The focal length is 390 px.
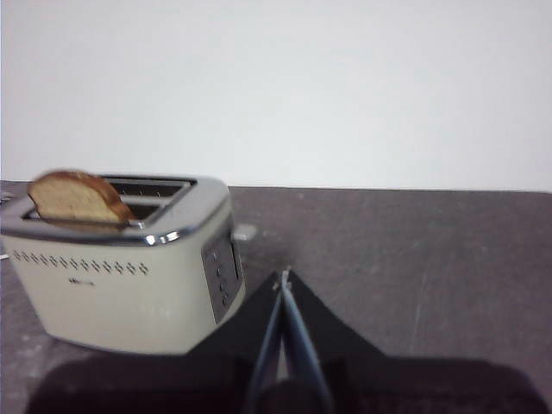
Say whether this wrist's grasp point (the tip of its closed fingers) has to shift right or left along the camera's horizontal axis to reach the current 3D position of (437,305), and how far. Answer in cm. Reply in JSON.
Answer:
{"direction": "right", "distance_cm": 20.0}

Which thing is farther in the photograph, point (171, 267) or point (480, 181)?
point (480, 181)

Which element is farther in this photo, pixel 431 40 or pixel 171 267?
pixel 431 40

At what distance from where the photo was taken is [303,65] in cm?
72.8

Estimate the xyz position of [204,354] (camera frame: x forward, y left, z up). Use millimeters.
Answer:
(77, 15, -29)

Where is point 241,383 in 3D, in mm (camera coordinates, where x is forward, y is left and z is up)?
(65, 7, -30)

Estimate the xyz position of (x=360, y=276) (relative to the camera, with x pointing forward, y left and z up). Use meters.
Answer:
(0.573, -0.115, -0.104)

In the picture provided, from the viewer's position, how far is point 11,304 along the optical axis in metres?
0.582

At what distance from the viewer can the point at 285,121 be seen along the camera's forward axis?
0.787 metres

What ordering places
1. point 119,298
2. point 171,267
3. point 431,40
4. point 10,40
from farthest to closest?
1. point 10,40
2. point 431,40
3. point 119,298
4. point 171,267

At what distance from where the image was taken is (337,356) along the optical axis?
76 millimetres

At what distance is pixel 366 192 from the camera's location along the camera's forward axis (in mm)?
803

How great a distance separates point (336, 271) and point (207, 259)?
243 mm

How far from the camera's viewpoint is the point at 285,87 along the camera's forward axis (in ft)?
2.475

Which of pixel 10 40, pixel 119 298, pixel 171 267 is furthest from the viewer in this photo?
pixel 10 40

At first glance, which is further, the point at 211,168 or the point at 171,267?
the point at 211,168

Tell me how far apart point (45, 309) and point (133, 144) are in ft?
1.670

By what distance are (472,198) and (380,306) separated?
0.355 metres

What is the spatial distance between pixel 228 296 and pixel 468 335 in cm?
28.8

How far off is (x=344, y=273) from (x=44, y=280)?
1.268 ft

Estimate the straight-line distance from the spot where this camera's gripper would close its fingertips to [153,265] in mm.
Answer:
286

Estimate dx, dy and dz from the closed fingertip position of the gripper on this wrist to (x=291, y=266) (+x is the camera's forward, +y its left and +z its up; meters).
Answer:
(0.485, -0.013, -0.065)

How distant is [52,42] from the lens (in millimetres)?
810

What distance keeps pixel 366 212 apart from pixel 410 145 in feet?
0.527

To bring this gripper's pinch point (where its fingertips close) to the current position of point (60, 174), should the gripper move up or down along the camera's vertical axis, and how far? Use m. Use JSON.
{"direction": "up", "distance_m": 0.061}

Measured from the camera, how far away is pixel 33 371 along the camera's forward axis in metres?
0.467

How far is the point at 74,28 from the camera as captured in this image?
0.785m
